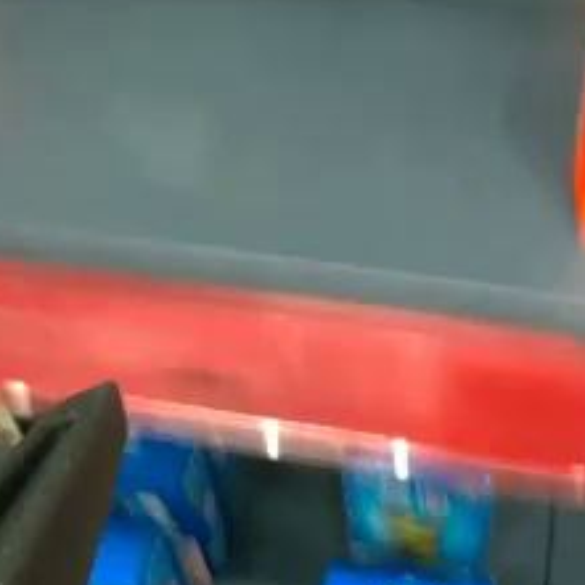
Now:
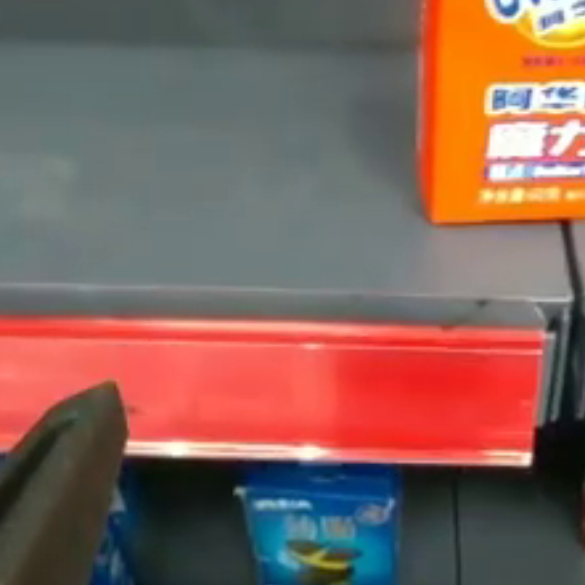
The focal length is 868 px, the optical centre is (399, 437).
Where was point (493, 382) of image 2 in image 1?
out of view
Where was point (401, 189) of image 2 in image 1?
[552, 179]
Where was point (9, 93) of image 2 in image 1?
[152, 30]
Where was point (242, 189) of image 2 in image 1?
[380, 157]
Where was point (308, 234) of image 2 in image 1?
[445, 215]
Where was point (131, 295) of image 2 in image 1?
[252, 264]
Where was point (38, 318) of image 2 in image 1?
[156, 279]
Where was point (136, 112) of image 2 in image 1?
[278, 61]
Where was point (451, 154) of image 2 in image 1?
out of view
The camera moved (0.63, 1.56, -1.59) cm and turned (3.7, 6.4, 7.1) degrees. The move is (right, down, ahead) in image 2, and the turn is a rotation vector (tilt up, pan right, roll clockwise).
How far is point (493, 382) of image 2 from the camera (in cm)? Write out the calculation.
Same point in image 1: out of view, so can't triangulate
Depth by eye ≈ 25.0 cm
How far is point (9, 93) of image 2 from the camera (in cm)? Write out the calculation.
Same point in image 1: (152, 30)
Lens distortion: small
Without the rotation = (152, 30) rotated by (-3.7, -6.4, -7.1) degrees = (5, 121)
Disparity in y = 121 - 93 = 28 px
Pixels from centre = 121 - 437 = -316 px
Depth = (focal length · move down - pixels from centre · move ahead) / disparity = (868 · 1.56 - (-316) · (-1.59)) / 28 = (1354.08 - 502.44) / 28 = 851.64 / 28 = 30.4 cm
